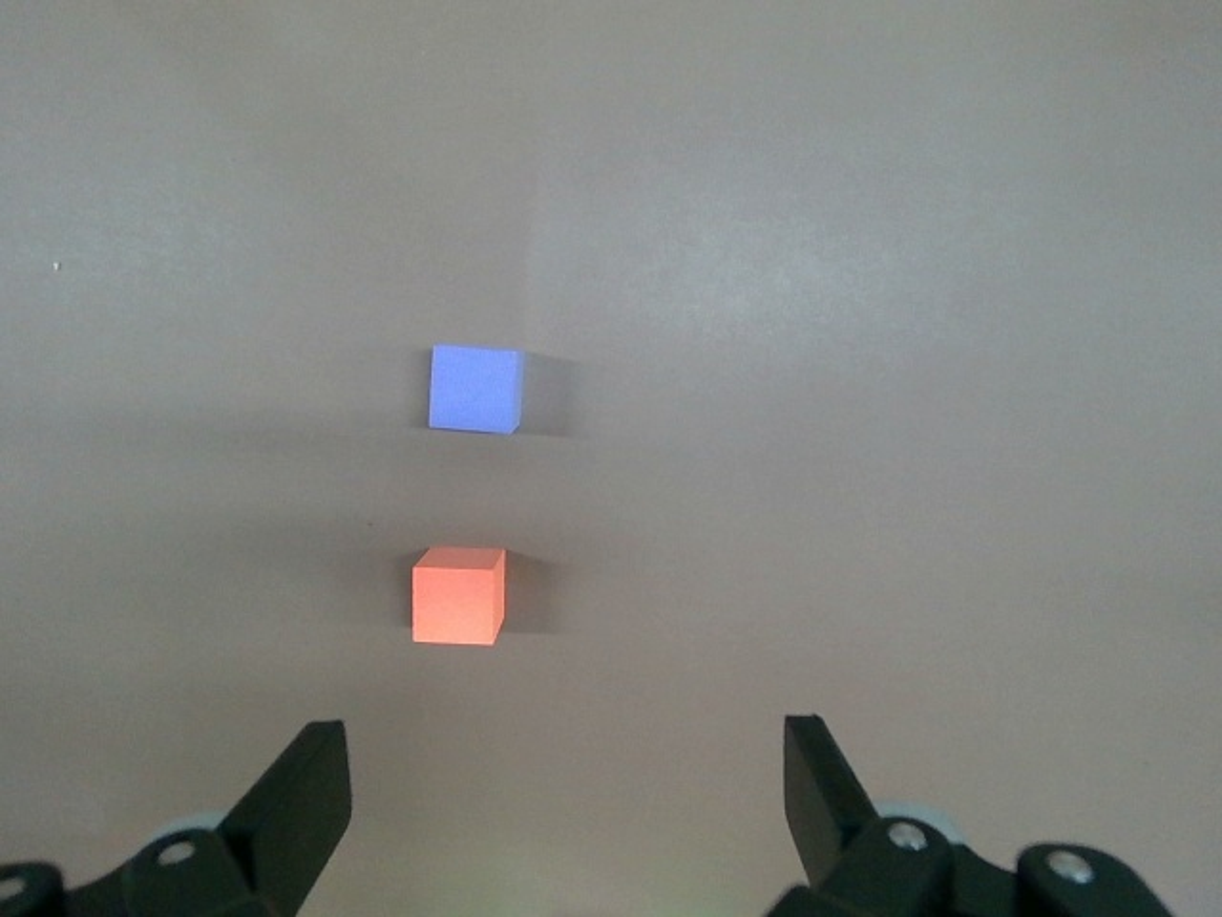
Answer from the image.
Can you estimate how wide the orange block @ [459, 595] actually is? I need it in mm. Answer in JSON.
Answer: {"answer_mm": 71}
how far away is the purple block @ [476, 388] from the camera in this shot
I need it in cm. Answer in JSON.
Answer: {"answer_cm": 52.8}
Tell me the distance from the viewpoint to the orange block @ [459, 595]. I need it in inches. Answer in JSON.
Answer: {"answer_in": 22.1}
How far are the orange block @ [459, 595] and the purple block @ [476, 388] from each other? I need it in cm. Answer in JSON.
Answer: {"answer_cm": 15.8}
